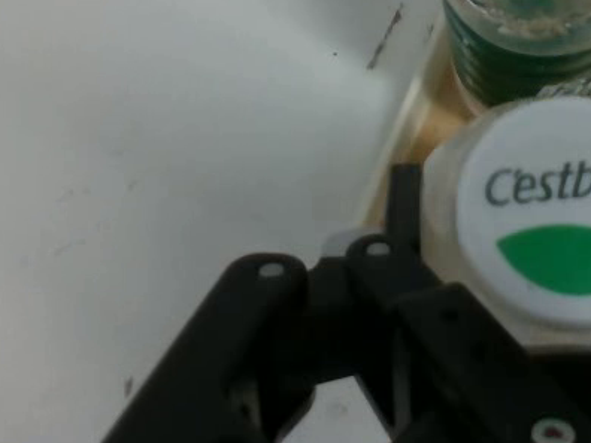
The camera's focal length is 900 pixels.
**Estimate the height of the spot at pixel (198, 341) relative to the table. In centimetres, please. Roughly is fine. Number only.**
20

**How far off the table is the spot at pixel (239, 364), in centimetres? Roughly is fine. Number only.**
21

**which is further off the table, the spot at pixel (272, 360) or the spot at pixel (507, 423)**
spot at pixel (507, 423)

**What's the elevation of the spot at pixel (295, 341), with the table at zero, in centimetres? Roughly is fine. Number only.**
19

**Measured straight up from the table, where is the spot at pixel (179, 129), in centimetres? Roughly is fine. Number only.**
0

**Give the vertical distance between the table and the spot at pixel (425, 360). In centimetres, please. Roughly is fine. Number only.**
21

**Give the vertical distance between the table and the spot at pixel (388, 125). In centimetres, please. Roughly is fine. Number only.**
0

